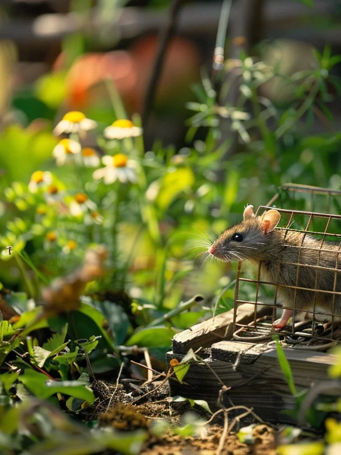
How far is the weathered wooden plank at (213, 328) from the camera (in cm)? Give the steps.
Edges: (172, 348), (254, 311)
Real span ≈ 31.0 cm
Span in pixels = √((254 − 172)² + (348 − 311)²) = 90 px
Focal length ≈ 700 px
Depth = focal length × real span / span in pixels = 700 × 31.0 / 90 = 241.1 cm
